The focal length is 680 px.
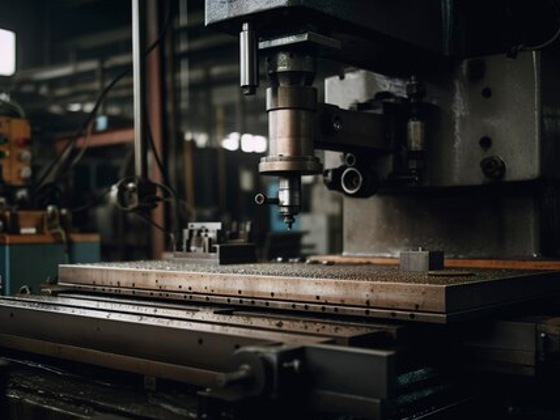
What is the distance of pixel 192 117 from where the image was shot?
8649mm

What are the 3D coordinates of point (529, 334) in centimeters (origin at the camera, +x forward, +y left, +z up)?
(100, -35, -18)

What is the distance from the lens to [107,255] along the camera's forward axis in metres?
5.17

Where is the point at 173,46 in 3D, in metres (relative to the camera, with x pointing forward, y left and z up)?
(3.80, 0.60, 0.92)

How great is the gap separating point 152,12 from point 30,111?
189 centimetres

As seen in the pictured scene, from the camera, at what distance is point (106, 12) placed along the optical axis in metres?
8.40

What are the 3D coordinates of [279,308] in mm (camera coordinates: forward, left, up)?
(1093, 1, -157)

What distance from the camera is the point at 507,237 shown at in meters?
1.62

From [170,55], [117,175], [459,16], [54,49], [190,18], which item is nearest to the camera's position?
[459,16]

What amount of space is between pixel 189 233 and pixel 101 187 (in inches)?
153

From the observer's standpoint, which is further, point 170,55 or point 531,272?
point 170,55

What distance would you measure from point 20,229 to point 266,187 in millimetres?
5064

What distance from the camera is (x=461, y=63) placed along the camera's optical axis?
1604 millimetres

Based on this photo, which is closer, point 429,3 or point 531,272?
point 531,272

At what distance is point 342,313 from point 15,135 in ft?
9.72

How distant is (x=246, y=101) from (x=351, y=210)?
7.35 meters

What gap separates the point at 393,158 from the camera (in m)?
1.58

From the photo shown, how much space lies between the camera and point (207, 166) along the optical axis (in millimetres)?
6047

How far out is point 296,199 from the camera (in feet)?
4.20

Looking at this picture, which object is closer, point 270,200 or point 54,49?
point 270,200

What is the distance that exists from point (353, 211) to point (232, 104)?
754cm

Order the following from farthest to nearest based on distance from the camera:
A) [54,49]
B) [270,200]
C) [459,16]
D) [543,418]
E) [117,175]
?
[54,49] > [117,175] > [459,16] > [270,200] > [543,418]

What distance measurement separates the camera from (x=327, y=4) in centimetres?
122
